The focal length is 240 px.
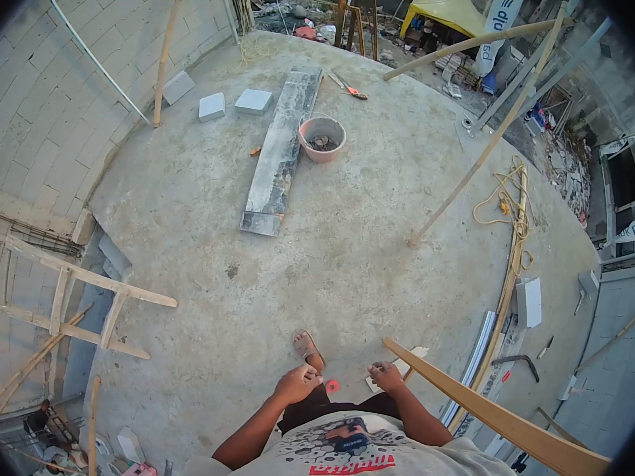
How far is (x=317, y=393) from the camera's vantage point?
0.69 m

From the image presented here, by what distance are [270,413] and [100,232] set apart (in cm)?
215.8

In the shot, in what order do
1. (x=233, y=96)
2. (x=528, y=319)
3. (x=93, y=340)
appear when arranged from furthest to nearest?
(x=233, y=96) → (x=528, y=319) → (x=93, y=340)

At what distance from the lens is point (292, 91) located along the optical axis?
1507 millimetres

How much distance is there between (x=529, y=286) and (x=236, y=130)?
7.424ft

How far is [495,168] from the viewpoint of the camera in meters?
1.48

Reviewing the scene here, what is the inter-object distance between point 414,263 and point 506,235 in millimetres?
812

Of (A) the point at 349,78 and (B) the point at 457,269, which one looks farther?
(A) the point at 349,78

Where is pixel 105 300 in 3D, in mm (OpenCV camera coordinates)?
(-2277, 661, 1815)

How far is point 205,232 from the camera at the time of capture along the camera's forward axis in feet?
4.59

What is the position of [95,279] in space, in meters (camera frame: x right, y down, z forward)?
(-1.067, 0.193, 0.797)

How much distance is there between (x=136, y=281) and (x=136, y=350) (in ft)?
1.60

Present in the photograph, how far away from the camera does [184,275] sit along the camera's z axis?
1333 mm

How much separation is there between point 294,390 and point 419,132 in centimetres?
172.4

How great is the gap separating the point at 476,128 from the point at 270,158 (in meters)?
1.67

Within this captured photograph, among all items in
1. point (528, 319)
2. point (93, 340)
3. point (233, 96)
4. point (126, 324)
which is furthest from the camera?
point (233, 96)

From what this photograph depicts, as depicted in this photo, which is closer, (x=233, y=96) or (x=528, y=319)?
(x=528, y=319)

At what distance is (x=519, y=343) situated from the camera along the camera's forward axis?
1146 millimetres

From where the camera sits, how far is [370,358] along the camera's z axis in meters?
1.24

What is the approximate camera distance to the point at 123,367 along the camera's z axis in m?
1.15

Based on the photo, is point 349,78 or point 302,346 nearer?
point 302,346

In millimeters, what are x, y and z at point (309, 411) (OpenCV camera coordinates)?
(-19, 502, 577)

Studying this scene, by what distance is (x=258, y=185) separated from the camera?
1.38 metres
